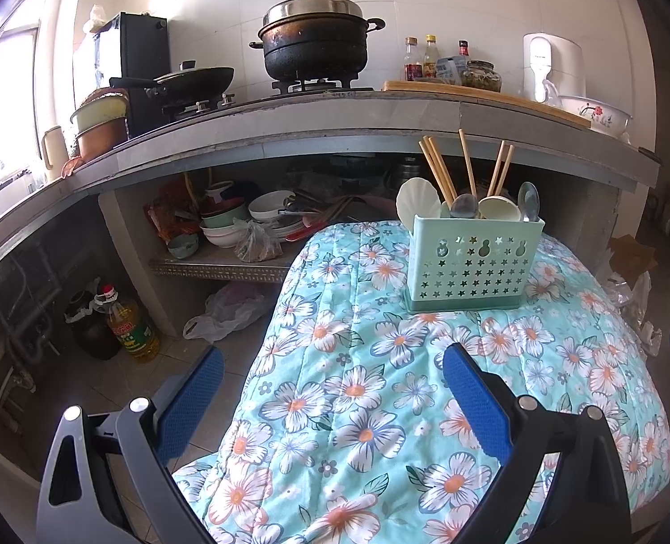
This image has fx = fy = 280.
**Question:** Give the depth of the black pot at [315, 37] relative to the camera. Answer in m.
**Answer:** Maybe 0.446 m.

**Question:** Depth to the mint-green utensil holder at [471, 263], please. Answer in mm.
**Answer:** The camera is 319 mm from the mint-green utensil holder at [471, 263].

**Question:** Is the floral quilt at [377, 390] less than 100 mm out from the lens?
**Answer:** No

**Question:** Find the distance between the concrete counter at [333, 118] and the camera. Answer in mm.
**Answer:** Roughly 412 mm.

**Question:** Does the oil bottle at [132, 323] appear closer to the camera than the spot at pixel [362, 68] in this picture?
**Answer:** No

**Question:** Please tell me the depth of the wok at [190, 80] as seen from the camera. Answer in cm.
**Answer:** Looks like 54.6 cm.

